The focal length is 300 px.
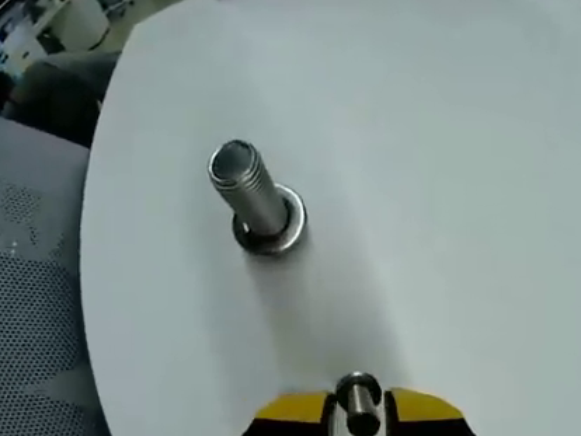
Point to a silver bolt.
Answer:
(359, 401)

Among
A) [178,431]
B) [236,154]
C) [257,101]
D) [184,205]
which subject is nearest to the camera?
[236,154]

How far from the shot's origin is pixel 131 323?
6.06 inches

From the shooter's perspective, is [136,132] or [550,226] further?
[136,132]

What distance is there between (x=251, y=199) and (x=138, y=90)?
233 mm

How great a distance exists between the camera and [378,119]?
6.94 inches

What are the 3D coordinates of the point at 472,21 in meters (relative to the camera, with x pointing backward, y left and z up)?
(-0.220, -0.172, 0.220)

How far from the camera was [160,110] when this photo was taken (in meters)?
0.222

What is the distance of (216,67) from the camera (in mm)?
230

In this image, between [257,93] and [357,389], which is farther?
[257,93]

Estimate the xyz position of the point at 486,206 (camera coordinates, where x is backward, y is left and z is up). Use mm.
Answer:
(-141, -108, 10)

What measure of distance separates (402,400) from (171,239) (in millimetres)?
148

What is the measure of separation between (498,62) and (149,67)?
13.19 inches

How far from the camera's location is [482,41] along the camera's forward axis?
20.4 cm

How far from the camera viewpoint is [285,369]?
0.129m

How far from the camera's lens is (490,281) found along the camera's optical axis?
125 mm

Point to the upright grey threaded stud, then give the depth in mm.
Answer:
[247, 191], 101 mm

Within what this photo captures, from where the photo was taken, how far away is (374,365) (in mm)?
122

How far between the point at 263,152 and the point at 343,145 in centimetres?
4.8
